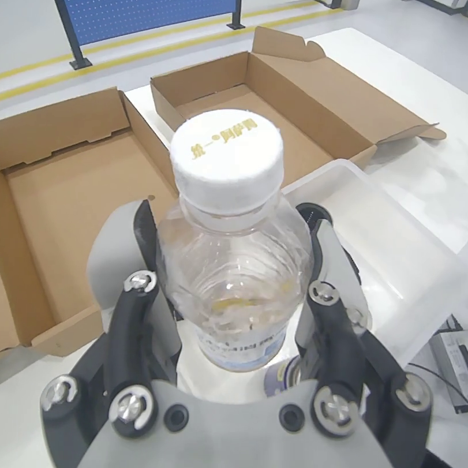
Before I do anything, I need to know how wide the white ridged cap is. Tell me briefly.
Answer: 3.3 cm wide.
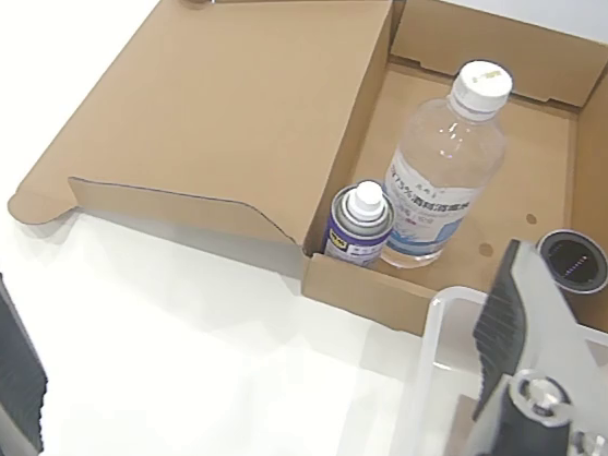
Before I do anything, I need to know how wide the small spray can is. Tell me briefly.
Answer: 4.0 cm wide.
